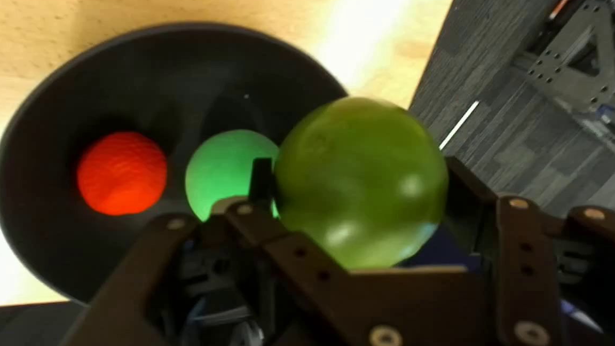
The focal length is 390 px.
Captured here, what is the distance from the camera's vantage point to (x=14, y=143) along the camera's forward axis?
0.537 ft

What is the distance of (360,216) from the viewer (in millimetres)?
130

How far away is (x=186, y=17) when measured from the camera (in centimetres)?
19.7

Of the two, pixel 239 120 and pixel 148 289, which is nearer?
pixel 148 289

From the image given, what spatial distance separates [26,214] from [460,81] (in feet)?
4.13

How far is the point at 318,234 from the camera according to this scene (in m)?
0.13

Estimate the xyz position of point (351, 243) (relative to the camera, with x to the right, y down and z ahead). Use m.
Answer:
(0.015, 0.024, 0.132)

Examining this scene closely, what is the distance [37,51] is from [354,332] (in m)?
0.21

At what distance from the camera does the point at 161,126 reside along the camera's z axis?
0.22 metres

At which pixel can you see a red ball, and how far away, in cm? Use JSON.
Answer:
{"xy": [122, 173], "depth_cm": 19.3}

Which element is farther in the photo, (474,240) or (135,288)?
(474,240)

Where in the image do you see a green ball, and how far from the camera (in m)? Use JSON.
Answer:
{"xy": [224, 164], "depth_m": 0.201}

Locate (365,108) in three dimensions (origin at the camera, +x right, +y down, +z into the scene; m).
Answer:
(0.020, -0.023, 0.138)

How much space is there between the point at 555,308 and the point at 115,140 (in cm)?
19.4

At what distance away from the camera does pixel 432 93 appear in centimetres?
123.3

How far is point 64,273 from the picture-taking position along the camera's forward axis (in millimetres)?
202

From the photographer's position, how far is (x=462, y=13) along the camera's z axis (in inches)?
44.26

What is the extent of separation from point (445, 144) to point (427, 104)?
6.99 inches

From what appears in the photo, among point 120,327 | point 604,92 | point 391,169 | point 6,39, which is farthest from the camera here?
point 604,92
